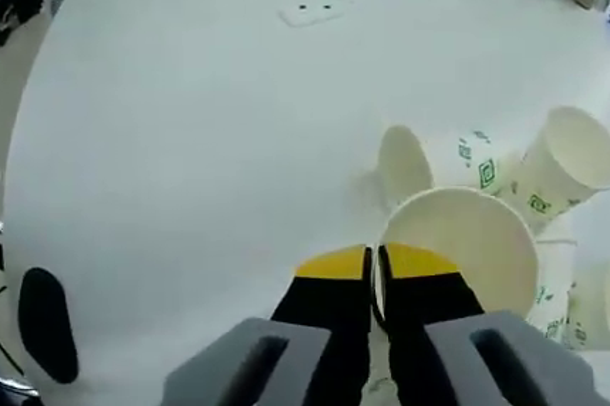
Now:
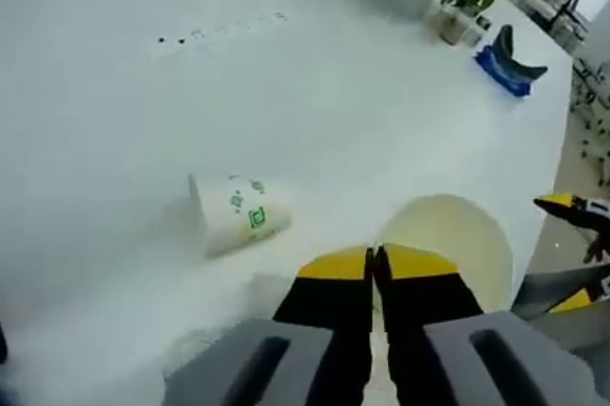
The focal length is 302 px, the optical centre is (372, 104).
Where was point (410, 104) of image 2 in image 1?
[573, 62]
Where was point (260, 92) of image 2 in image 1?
[430, 51]
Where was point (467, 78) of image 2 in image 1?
[605, 40]
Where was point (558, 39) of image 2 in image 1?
out of view
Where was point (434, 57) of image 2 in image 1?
[570, 20]
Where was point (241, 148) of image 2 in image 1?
[423, 108]
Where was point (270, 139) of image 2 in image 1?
[454, 98]
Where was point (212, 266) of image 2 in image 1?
hidden
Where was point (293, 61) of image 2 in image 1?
[453, 22]
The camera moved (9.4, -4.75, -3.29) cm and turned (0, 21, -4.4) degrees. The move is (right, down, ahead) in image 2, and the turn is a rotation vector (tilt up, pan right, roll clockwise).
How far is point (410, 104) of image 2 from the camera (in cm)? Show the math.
In image 1: (573, 62)
Lens distortion: too large to triangulate
Depth ≈ 51.4 cm
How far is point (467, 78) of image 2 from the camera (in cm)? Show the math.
In image 1: (605, 40)
Lens distortion: too large to triangulate
Depth ≈ 67.4 cm
